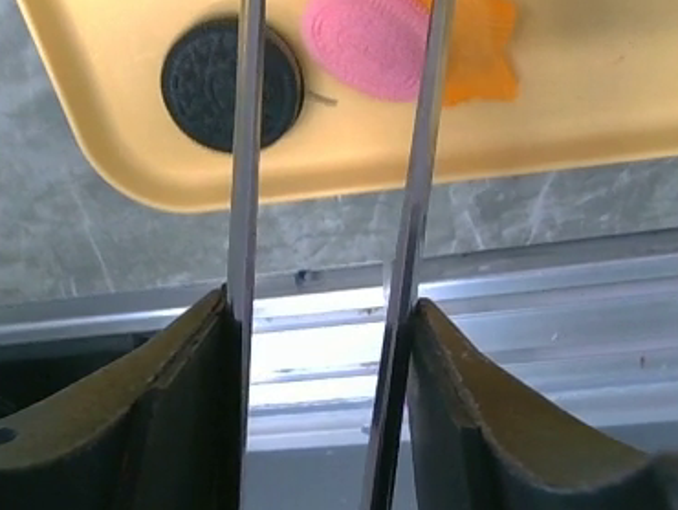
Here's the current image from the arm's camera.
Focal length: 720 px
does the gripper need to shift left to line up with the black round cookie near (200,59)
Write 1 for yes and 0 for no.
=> 1
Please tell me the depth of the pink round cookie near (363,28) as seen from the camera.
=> It's roughly 20.8 cm from the lens.
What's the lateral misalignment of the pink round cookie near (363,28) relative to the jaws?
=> Something like 0.8 cm to the right.
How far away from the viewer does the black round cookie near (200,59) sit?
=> Roughly 22.6 cm from the viewpoint.
